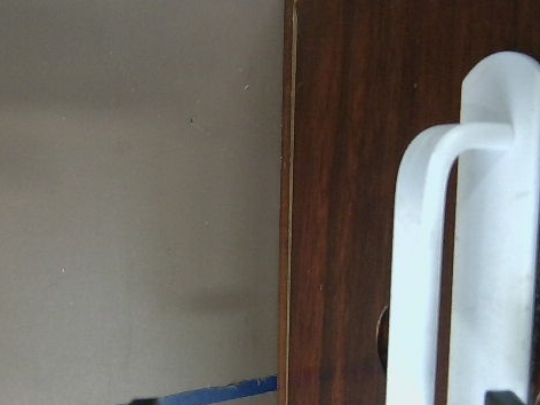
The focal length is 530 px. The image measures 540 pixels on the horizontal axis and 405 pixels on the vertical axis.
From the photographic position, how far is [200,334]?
293mm

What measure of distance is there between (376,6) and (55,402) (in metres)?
0.239

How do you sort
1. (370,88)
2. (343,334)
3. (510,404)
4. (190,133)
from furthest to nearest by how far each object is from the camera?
(190,133) → (343,334) → (370,88) → (510,404)

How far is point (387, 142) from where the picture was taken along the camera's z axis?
0.218 meters

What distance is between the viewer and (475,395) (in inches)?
6.24

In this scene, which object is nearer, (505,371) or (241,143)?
(505,371)

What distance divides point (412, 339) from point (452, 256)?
0.041 m

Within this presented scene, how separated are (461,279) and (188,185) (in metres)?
0.160

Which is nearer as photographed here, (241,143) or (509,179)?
(509,179)

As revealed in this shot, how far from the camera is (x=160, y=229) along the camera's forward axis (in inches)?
10.95

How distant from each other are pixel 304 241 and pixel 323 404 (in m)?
0.083

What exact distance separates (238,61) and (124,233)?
11.0cm

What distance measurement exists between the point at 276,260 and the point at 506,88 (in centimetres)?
18.3

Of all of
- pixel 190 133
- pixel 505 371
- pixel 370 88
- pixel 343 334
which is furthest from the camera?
pixel 190 133

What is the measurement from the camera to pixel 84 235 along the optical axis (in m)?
0.262

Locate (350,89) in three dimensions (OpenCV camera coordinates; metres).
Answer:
(0.037, -0.051, 0.241)

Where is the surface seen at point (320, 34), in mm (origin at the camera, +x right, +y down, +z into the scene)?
(25, -83, 264)

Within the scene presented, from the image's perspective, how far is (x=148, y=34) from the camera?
267 millimetres

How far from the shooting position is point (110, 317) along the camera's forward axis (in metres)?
0.271

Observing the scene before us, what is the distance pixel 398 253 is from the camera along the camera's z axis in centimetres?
14.9

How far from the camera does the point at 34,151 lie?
24.9 cm

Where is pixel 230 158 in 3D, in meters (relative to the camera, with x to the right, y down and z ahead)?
(-0.022, -0.024, 0.292)

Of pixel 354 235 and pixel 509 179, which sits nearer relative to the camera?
pixel 509 179
